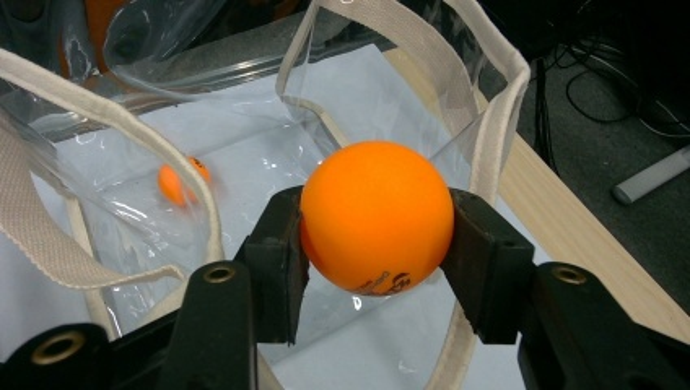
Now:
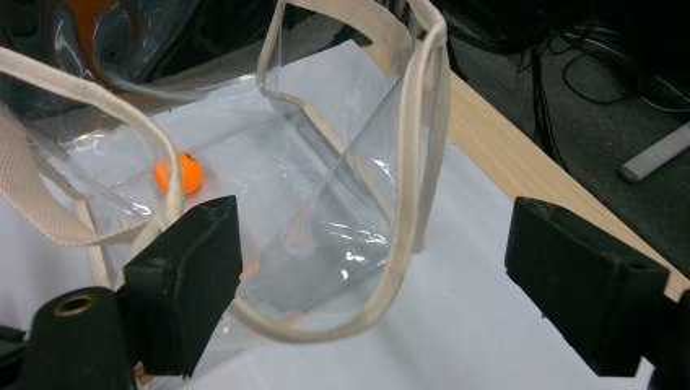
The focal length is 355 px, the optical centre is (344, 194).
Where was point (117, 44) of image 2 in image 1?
[132, 39]
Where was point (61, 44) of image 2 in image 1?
[70, 39]
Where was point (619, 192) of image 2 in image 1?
[610, 212]
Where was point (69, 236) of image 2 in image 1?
[71, 273]
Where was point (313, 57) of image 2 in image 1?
[332, 60]
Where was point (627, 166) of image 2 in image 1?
[620, 187]
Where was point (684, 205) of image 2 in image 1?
[671, 230]
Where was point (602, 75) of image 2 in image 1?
[604, 94]
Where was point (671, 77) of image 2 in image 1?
[669, 102]
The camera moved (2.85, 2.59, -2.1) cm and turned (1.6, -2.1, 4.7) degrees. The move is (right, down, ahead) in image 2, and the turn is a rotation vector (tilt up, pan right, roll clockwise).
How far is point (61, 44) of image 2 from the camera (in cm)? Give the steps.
Same point in image 1: (70, 39)
Lens distortion: small
Corrected for the turn = (70, 39) rotated by (-1.6, 2.1, -4.7) degrees = (82, 76)
Parallax in y = 76 − 44 = 32 px
Pixels from centre = 76 − 194 = -118 px
Depth = (focal length × move down − pixels from centre × move ahead) ÷ parallax = (355 × 2.59 − (-118) × (-2.1)) ÷ 32 = (919.45 − 247.8) ÷ 32 = 671.65 ÷ 32 = 21.0 cm
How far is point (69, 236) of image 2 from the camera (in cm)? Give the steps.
Same point in image 1: (71, 273)
Lens distortion: small
Corrected for the turn = (71, 273) rotated by (-1.6, 2.1, -4.7) degrees = (97, 302)
Parallax in y = 302 − 236 = 66 px
Pixels from centre = 302 − 194 = 108 px
Depth = (focal length × move down − pixels from centre × move ahead) ÷ parallax = (355 × 2.59 − 108 × (-2.1)) ÷ 66 = (919.45 − (-226.8)) ÷ 66 = 1146.25 ÷ 66 = 17.4 cm
